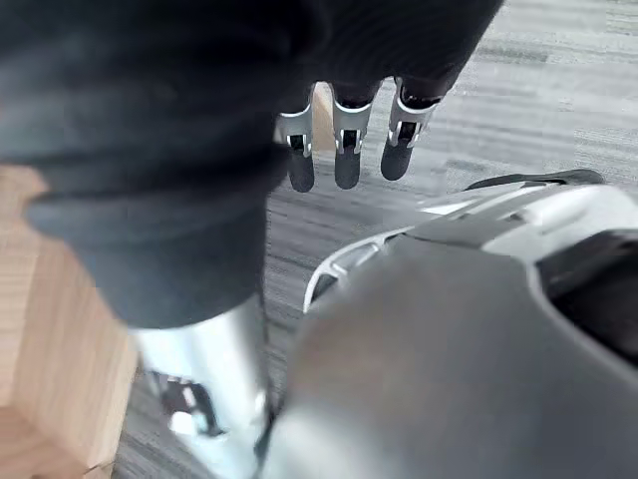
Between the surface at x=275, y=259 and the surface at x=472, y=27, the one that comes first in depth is the surface at x=472, y=27.
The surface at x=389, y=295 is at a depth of 11 centimeters.
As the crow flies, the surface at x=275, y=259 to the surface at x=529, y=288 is 59 centimeters.
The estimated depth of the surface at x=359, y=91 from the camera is 11 centimeters.
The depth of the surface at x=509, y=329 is 9 centimeters.
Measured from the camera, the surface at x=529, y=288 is 10 centimeters away.
